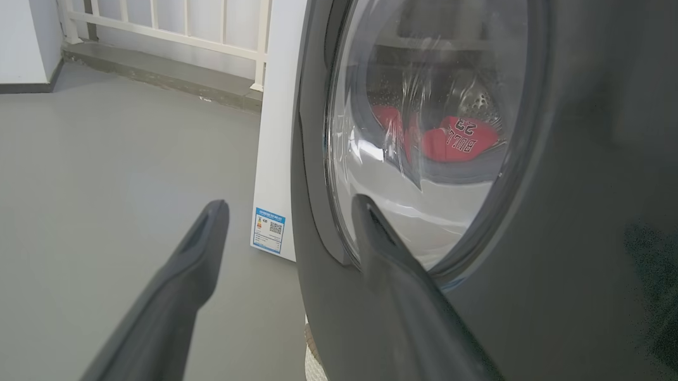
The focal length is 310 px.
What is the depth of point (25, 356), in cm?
43.1
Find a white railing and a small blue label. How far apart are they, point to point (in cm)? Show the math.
White railing: at (187, 0), depth ≈ 117.8 cm
Small blue label: at (269, 231), depth ≈ 62.6 cm
Gap in the image plane ≈ 83.3 cm
Depth gap = 117.8 - 62.6 = 55.2 cm
Straight-line distance = sqrt(gap in the image plane^2 + depth gap^2) = sqrt(83.3^2 + 55.2^2) = 99.9 cm
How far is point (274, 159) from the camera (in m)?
0.546
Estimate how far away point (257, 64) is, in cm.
124.1
